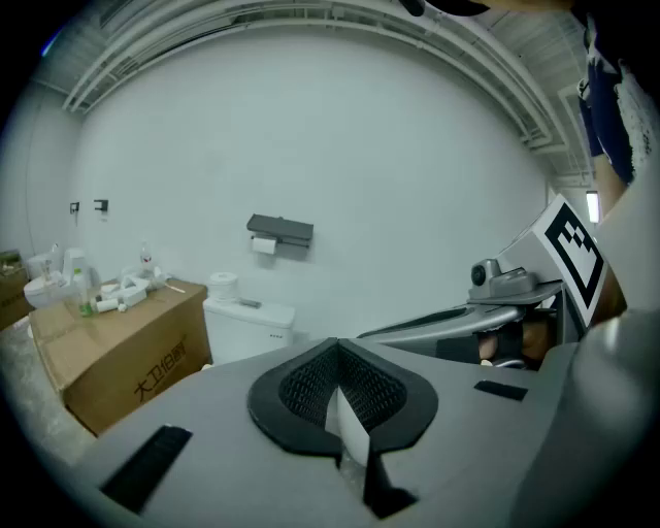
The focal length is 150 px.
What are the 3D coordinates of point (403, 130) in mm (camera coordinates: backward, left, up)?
(-653, -382, 720)

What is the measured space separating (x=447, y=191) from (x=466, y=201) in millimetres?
183

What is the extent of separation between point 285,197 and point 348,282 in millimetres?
519

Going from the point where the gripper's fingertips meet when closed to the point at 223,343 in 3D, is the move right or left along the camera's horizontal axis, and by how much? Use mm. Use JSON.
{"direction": "left", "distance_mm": 453}

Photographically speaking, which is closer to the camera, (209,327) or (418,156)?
(209,327)

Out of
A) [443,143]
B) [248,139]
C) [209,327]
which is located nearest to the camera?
[209,327]

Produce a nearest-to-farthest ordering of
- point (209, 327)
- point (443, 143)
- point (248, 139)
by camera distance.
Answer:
point (209, 327)
point (248, 139)
point (443, 143)

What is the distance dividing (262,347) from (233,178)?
0.771 metres

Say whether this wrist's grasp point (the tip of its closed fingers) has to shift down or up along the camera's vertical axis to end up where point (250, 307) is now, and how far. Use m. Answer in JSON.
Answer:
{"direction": "down", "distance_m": 0.117}

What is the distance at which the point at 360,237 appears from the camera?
29.86 inches

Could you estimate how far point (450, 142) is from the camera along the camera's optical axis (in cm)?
68.5

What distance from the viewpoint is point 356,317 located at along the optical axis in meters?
0.844

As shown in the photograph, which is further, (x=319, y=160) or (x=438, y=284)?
(x=438, y=284)

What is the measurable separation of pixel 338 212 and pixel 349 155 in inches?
11.52

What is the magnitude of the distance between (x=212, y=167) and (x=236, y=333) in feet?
2.639

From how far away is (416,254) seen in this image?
0.809 metres

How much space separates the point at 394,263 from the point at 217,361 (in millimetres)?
988

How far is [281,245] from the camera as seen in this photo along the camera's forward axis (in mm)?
732

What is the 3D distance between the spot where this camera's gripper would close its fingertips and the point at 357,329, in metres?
0.832

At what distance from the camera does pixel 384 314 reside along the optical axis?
0.860m

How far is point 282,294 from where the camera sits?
0.780 meters

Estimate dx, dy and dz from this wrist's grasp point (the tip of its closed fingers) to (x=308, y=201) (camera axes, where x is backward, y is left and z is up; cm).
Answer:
(-58.5, 12.2, 33.9)

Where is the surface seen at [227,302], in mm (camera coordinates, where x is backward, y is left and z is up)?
(-507, 394, -149)

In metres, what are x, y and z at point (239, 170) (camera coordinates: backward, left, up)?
(-0.628, 0.455, 0.449)

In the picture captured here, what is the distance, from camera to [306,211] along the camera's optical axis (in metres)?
0.705

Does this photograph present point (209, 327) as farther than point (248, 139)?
No

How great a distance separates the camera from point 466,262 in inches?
33.74
